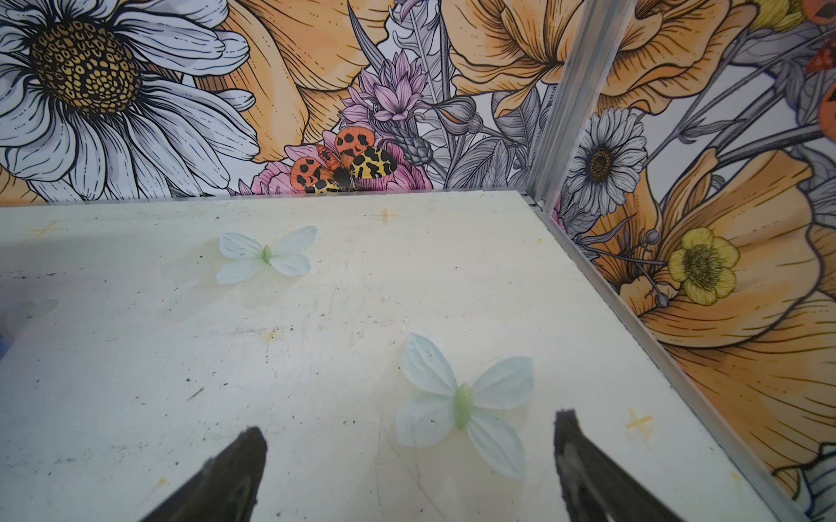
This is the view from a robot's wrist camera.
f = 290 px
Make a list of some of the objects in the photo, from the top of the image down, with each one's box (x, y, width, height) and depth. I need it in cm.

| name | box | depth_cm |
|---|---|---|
| pale blue butterfly | [216, 226, 101, 58] | 31.3 |
| pale blue butterfly | [395, 333, 138, 145] | 20.1 |

